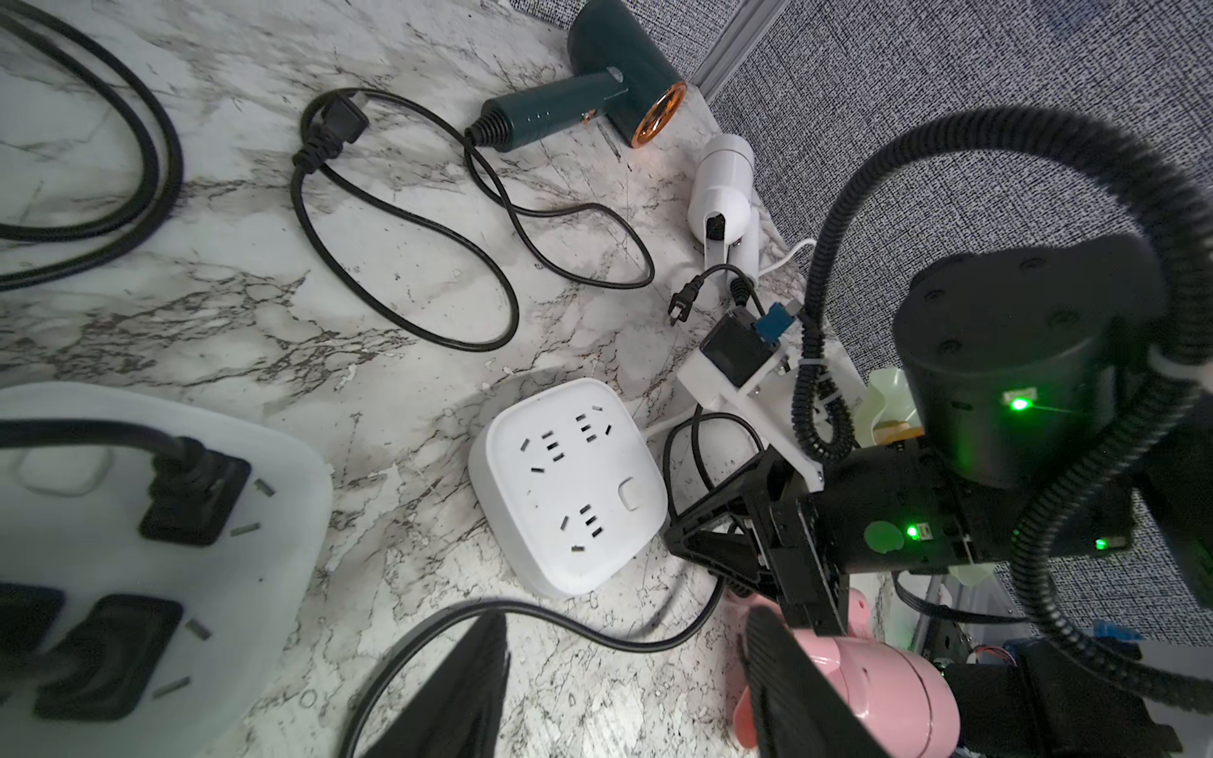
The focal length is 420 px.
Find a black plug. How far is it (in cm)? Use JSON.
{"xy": [680, 304], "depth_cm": 36.6}
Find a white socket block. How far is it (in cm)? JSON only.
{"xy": [566, 477], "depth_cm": 21.7}
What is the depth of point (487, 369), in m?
0.25
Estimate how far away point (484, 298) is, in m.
0.27
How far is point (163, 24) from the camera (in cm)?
21.3
